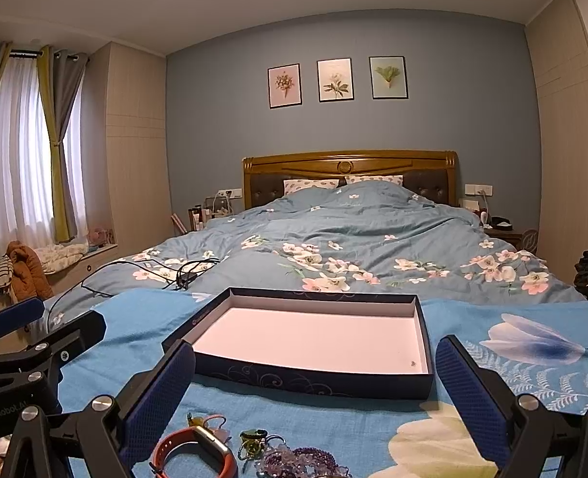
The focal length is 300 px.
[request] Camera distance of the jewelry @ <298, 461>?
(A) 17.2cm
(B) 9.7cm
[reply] (A)
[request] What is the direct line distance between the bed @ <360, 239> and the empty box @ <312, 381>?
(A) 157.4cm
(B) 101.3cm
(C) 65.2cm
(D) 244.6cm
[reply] (B)
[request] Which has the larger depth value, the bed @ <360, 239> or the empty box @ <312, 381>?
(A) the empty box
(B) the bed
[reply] (B)
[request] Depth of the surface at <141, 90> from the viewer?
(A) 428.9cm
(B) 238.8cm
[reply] (B)
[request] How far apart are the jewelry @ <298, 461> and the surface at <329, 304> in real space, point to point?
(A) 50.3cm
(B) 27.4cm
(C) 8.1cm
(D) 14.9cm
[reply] (B)
